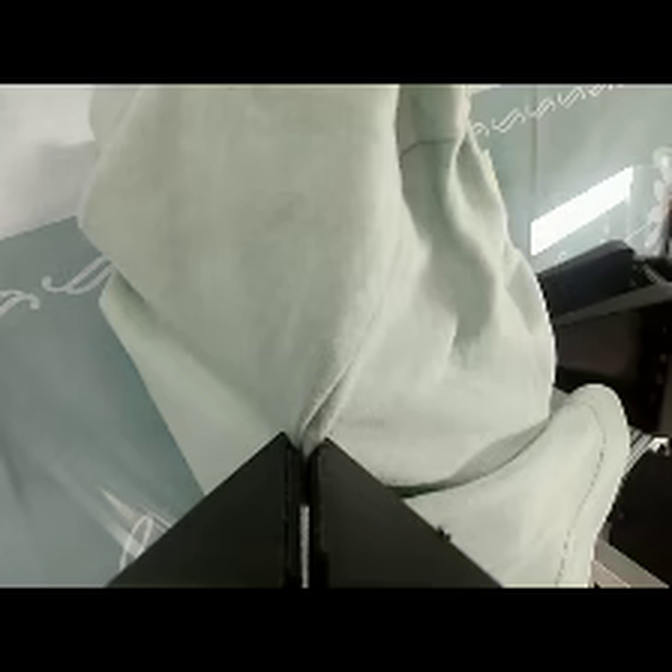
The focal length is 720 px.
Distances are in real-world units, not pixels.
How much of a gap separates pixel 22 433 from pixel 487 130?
0.266m

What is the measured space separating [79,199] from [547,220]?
0.986 ft

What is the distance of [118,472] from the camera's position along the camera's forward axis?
0.252 m

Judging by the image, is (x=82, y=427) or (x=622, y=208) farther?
(x=622, y=208)

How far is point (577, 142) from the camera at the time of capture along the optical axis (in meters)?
0.435

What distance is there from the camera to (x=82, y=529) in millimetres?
247

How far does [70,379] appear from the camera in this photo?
231 mm

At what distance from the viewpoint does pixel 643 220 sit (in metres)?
0.533

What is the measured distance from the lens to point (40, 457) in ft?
0.754

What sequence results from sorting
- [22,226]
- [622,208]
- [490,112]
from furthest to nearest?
[622,208], [490,112], [22,226]

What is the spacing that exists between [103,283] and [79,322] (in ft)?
0.048

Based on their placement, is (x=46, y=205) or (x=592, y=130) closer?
(x=46, y=205)

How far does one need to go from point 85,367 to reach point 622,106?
39.4 cm

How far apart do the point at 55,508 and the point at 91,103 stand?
129 mm

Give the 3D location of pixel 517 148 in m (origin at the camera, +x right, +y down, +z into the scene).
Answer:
(0.110, -0.108, 0.389)

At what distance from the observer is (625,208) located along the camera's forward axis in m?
0.505

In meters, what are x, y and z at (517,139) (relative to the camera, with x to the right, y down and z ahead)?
(0.110, -0.112, 0.387)

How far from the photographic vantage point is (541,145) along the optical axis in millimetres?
406

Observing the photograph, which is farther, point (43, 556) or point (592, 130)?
point (592, 130)

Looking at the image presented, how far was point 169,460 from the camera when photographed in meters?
0.267

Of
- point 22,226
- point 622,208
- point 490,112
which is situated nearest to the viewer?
point 22,226

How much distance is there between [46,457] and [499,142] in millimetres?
272

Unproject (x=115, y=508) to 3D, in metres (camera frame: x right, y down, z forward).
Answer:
(-0.070, 0.057, 0.255)
